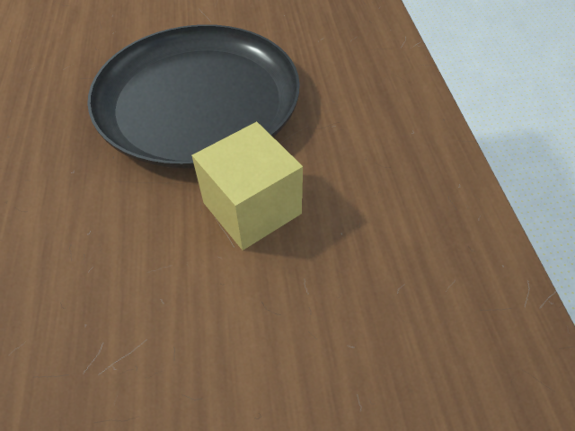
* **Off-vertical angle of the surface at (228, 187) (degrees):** 90
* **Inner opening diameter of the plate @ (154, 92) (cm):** 15.7
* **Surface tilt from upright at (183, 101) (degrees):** 90
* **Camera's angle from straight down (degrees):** 36
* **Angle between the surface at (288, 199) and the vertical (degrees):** 0
